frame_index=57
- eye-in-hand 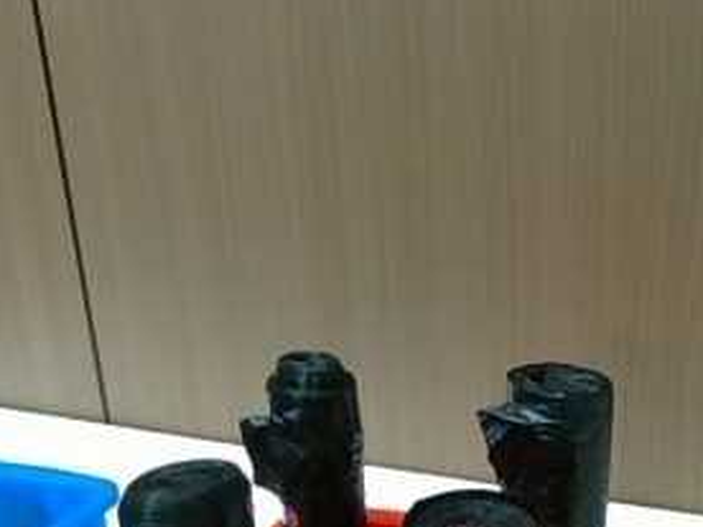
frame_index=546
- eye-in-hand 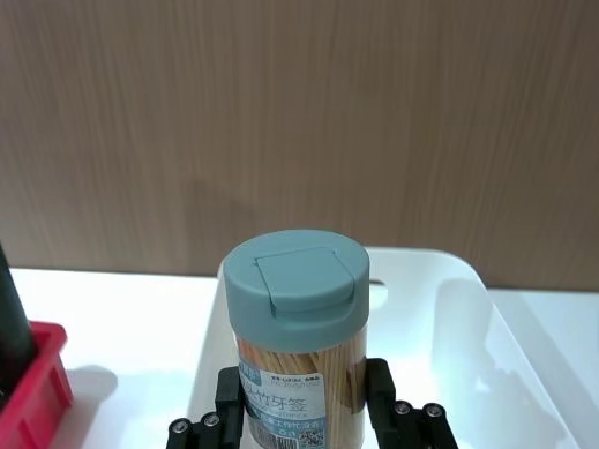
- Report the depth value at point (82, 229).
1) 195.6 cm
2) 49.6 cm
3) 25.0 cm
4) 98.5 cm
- 2
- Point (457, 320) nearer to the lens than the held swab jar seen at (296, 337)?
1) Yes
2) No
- 2
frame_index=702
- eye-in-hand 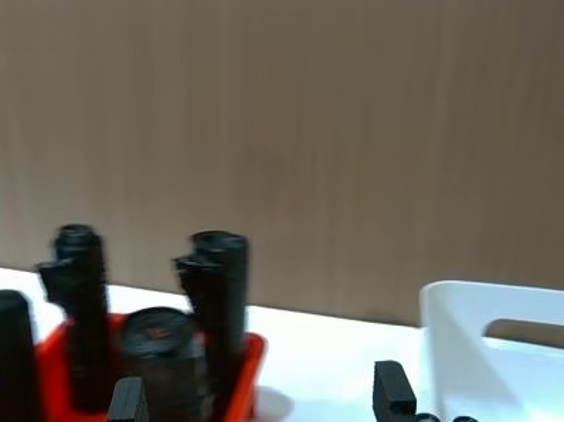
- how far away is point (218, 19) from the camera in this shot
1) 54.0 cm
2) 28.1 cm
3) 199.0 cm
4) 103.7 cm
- 1
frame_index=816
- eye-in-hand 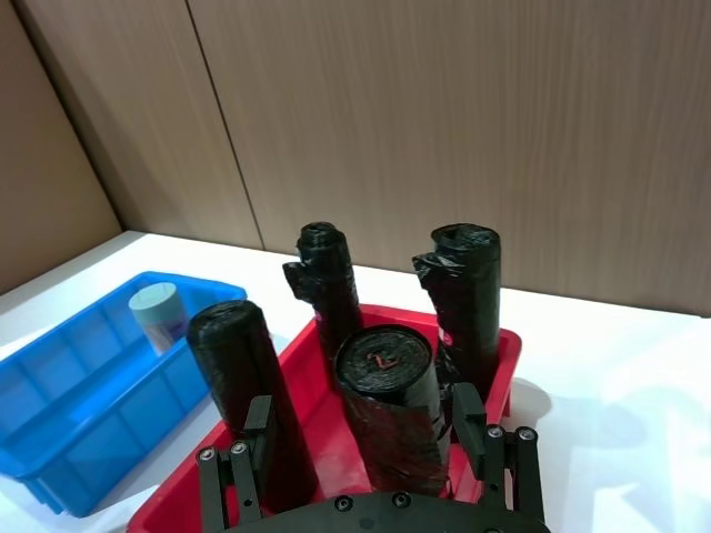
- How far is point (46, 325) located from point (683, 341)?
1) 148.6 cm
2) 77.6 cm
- 2
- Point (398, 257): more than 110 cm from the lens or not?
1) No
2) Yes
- 1
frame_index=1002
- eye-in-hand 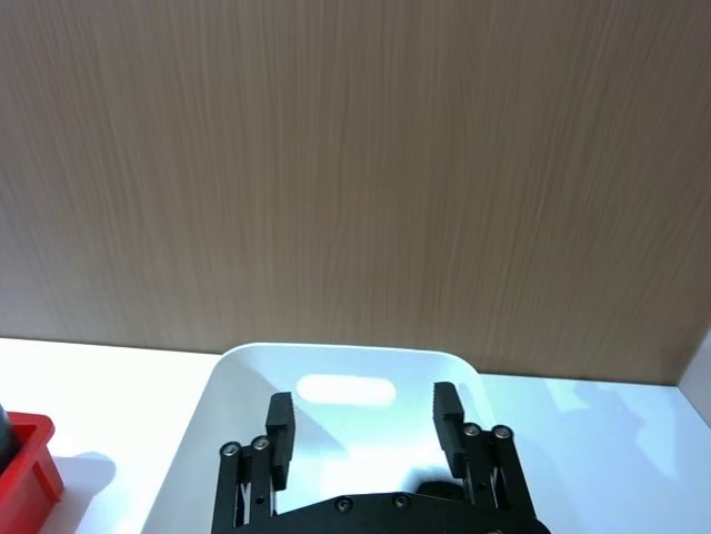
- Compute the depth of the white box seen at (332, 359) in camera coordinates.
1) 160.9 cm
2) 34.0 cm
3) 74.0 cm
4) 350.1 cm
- 2
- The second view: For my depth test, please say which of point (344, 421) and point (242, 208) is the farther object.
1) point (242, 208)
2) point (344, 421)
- 1
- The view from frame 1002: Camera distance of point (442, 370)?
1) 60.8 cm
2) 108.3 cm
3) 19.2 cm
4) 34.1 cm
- 4
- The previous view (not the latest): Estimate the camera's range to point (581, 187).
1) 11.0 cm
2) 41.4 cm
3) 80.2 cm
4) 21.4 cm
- 2
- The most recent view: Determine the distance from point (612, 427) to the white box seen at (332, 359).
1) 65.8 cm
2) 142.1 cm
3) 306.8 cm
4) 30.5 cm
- 4
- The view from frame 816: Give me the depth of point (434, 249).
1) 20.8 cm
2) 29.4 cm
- 2
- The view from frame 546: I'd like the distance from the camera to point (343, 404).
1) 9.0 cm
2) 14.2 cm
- 2
